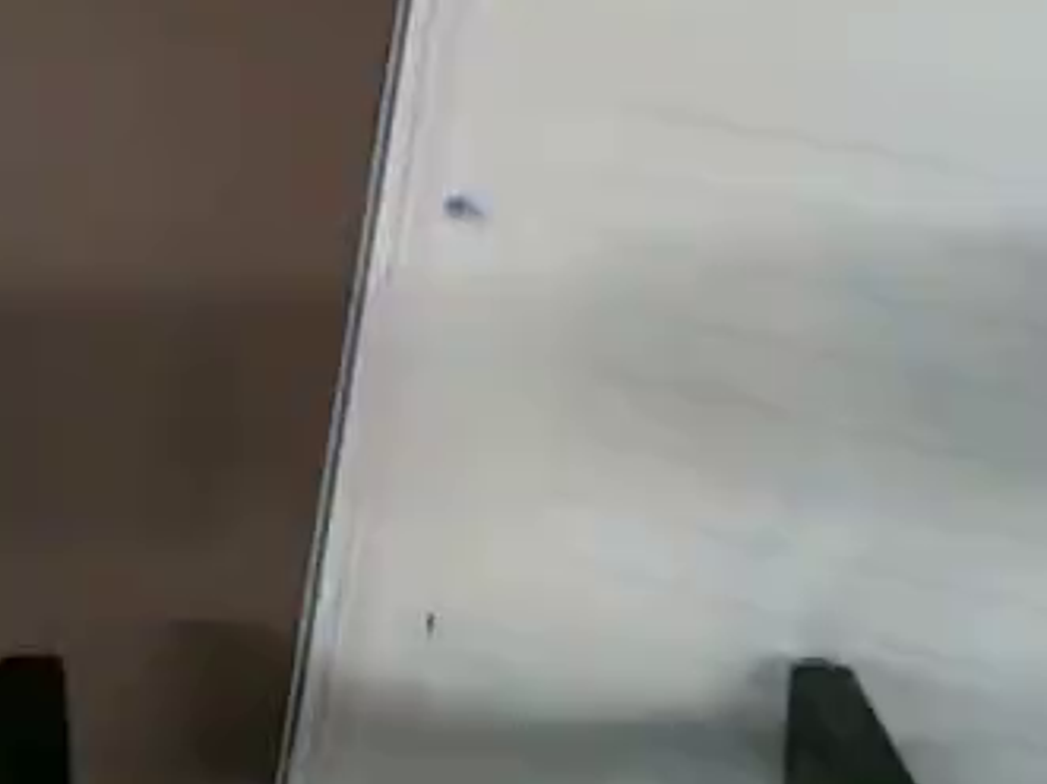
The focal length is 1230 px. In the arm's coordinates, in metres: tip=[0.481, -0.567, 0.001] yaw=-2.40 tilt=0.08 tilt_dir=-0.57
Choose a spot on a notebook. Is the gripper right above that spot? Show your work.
Notebook: pixel (1004, 343)
Going straight down, the gripper lands at: (434, 679)
Gap right in the picture ≈ 0.070 m
Gap up in the picture ≈ 0.043 m
Picture right, in the arm's axes = (cos(yaw), sin(yaw)) = (cos(-2.40), sin(-2.40)) = (-0.737, -0.675)
Picture up, in the arm's axes = (-sin(yaw), cos(yaw)) = (0.675, -0.737)
Move = gap right × picture right + gap up × picture up = 0.070 × (-0.737, -0.675) + 0.043 × (0.675, -0.737) = (-0.023, -0.079) m
Goal = tip + move = (0.481, -0.567) + (-0.023, -0.079) = (0.458, -0.646) m
Length of the move = √((-0.023)² + (-0.079)²) = 0.082 m
Lined up (within 0.02 m)? 0.082 ≥ 0.02, so no
